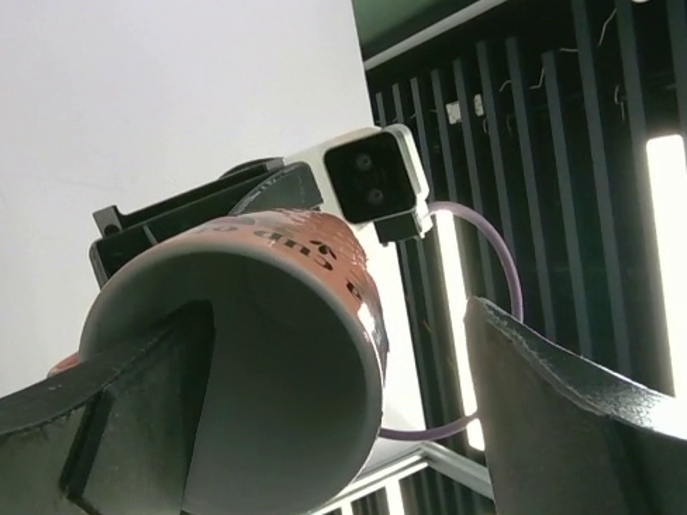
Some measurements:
- Need depth of the spot at pixel (x=400, y=510) from the camera.
- Approx. 2.98 m.
- Depth reading at the spot at pixel (x=589, y=118)?
- Approx. 1.63 m.
- Say the depth of the spot at pixel (x=551, y=291).
- Approx. 1.97 m.
- Tell me how far into the scene the spot at pixel (x=527, y=223) sits, measured from the camera.
- Approx. 2.01 m.
- How far is it from the spot at pixel (x=125, y=255) over to the spot at pixel (x=555, y=394)?
- Approx. 0.18 m.
